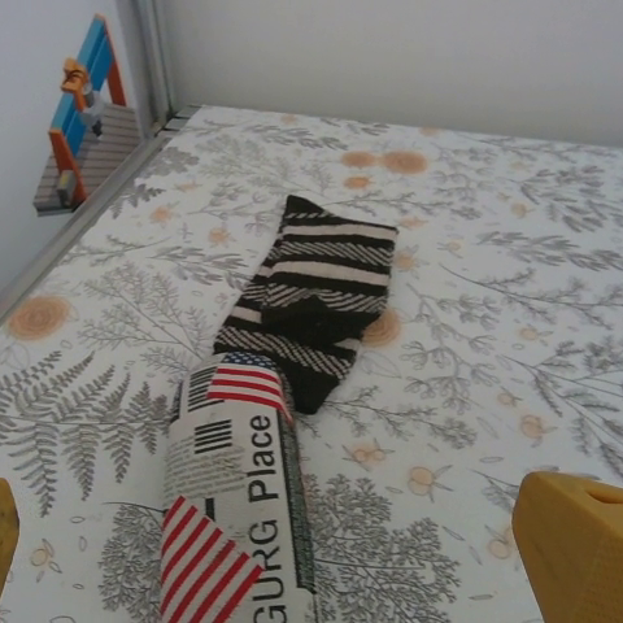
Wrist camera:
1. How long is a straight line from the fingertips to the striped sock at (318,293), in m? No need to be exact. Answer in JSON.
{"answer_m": 0.24}
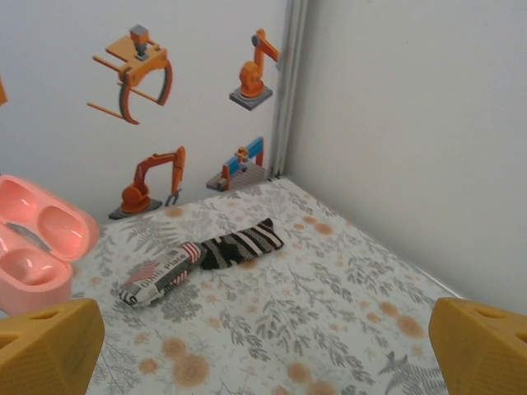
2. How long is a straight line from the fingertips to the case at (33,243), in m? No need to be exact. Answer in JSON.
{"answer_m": 0.11}
